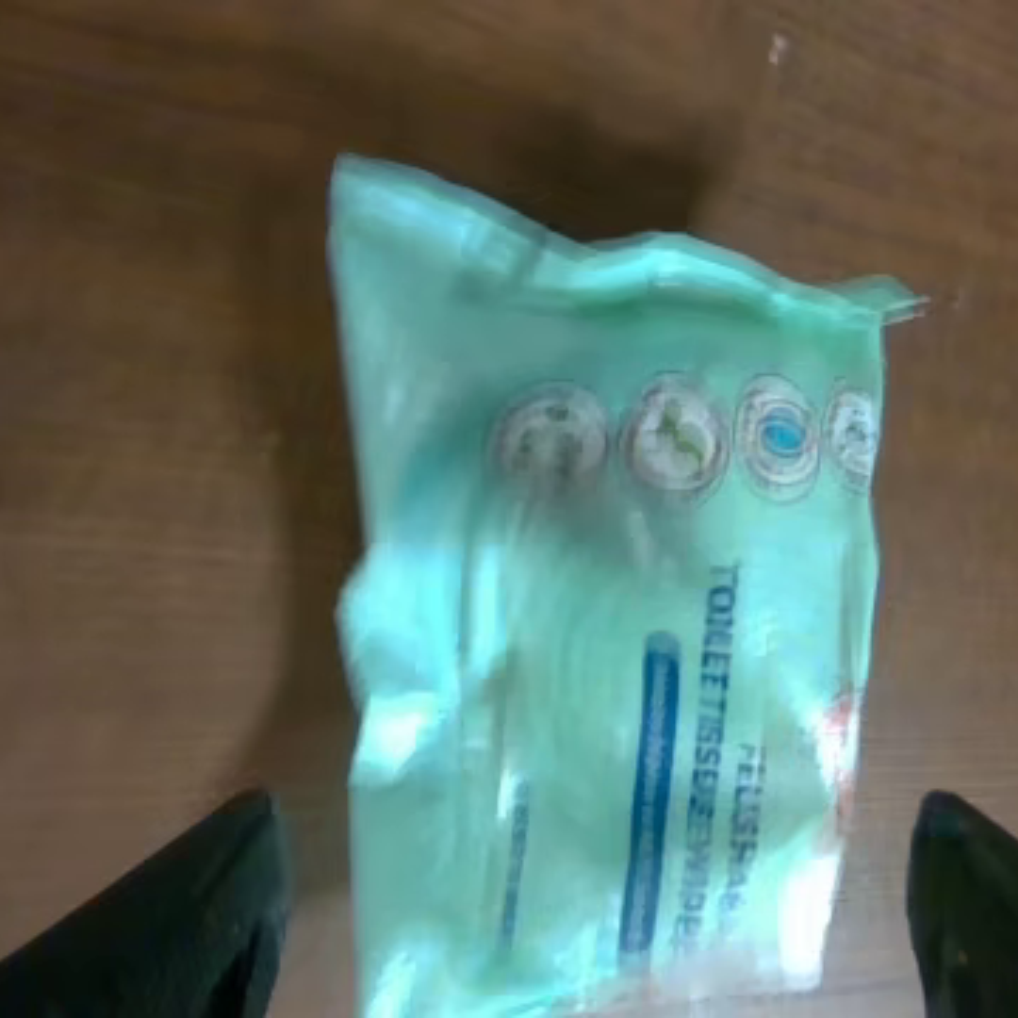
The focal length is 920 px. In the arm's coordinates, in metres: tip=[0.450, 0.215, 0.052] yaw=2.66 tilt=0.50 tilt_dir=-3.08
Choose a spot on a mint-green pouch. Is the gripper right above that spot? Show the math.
Mint-green pouch: at (606, 609)
Spot straight below the gripper: (514, 756)
Gap right in the picture ≈ 0.012 m
Gap up in the picture ≈ 0.019 m
Picture right, in the arm's axes = (cos(yaw), sin(yaw)) = (cos(2.66), sin(2.66)) = (-0.886, 0.463)
Picture up, in the arm's axes = (-sin(yaw), cos(yaw)) = (-0.463, -0.886)
Move = gap right × picture right + gap up × picture up = 0.012 × (-0.886, 0.463) + 0.019 × (-0.463, -0.886) = (-0.019, -0.011) m
Target = tip + move = (0.450, 0.215) + (-0.019, -0.011) = (0.431, 0.204) m
Distance to move = √((-0.019)² + (-0.011)²) = 0.022 m
Lined up (within 0.02 m)? 0.022 ≥ 0.02, so no
